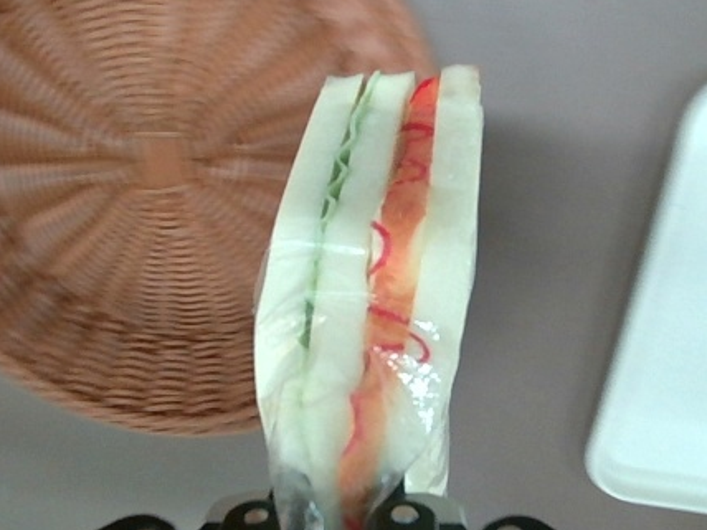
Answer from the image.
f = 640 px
Can you tell me whether the point at (x=33, y=185) or the sandwich located at (x=374, y=302) is closer to the camera?
Answer: The sandwich located at (x=374, y=302)
Find the distance between the basket located at (x=96, y=134) and the camera. Answer in millimeters.
Answer: 348 millimetres
What's the range from the camera to the point at (x=628, y=212), in millimeters?
Answer: 338 millimetres
What's the depth of the point at (x=103, y=96) in this frame, in millimeters?
Answer: 340 millimetres
How far does the camera sit from the point at (x=108, y=187), in millimeters?
Answer: 358 millimetres
does the point at (x=10, y=187) exceed 270 millimetres in distance from the camera
Yes or no?
Answer: Yes
Find the depth of the point at (x=194, y=430). Answer in millimeters.
Answer: 361 millimetres
What is the true 3D distance from the sandwich located at (x=374, y=302) to the basket located at (x=96, y=134), in millimeters?
Answer: 261 millimetres
